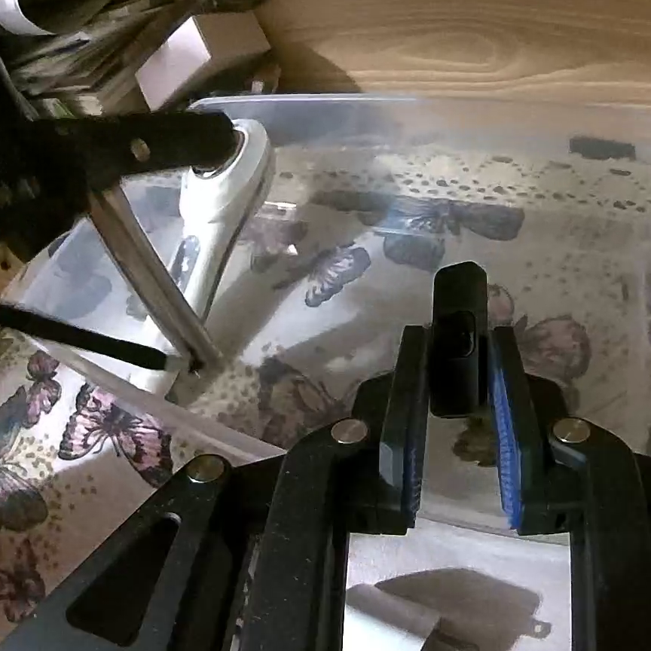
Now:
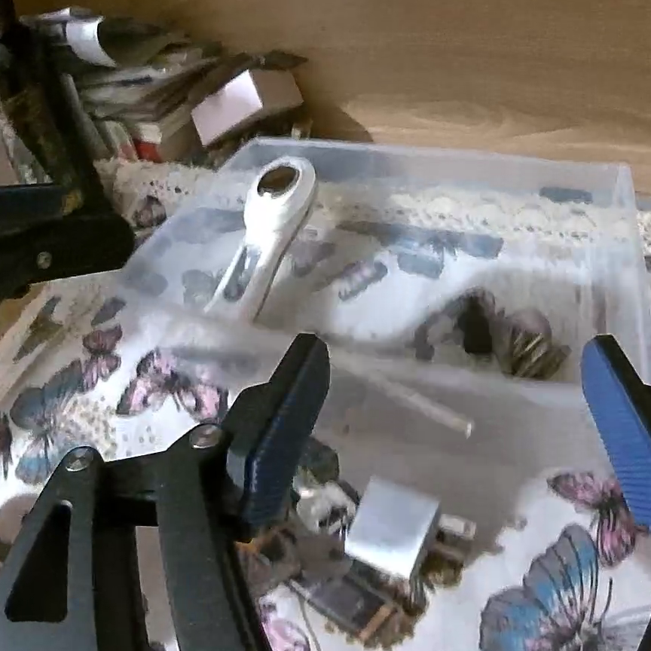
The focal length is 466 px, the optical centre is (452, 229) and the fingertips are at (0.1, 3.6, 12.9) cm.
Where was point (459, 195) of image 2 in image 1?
[463, 153]
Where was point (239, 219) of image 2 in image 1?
[177, 205]
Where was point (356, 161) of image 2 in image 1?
[331, 116]
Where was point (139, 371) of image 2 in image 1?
[78, 405]
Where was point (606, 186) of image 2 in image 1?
out of view
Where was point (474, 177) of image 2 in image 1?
[481, 129]
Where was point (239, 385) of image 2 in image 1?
[179, 431]
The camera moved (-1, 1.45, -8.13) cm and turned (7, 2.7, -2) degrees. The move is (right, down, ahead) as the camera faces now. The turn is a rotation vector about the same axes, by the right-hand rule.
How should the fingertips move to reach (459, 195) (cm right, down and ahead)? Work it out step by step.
Match in image 1: (463, 153)
Lens distortion: small
With the camera's turn undone = (463, 153) rotated by (-7, -2.7, 2) degrees = (443, 211)
Shift in x = 443 - 459 = -16 px
Pixels from centre = 443 - 452 = -9 px
Depth = (focal length * move right - pixels from centre * move ahead) / shift = (466 * (-1) - (-9) * (-8.13)) / (-16) = (-466 - 73.17) / (-16) = -539.17 / (-16) = 33.7 cm
Right of the camera = (x - centre x) * depth / focal length = (459 - 452) * 33.7 / 466 = 0.5 cm
Down from the camera = (y - centre y) * depth / focal length = (195 - 229) * 33.7 / 466 = -2.5 cm
From the fingertips = (right, down, depth) - fingertips = (0.5, -2.5, 33.7) - (0.1, 3.6, 12.9) = (0.4, -6.1, 20.8) cm
Between the fingers? no
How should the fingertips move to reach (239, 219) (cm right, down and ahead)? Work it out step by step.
Match in image 1: (177, 205)
Lens distortion: too large to triangulate
Depth by eye ≈ 31.9 cm
Right of the camera ≈ -15.8 cm
Down from the camera ≈ -0.8 cm
From the fingertips = (right, down, depth) - fingertips = (-15.8, -0.8, 31.9) - (0.1, 3.6, 12.9) = (-15.9, -4.4, 19.0) cm
Between the fingers? no
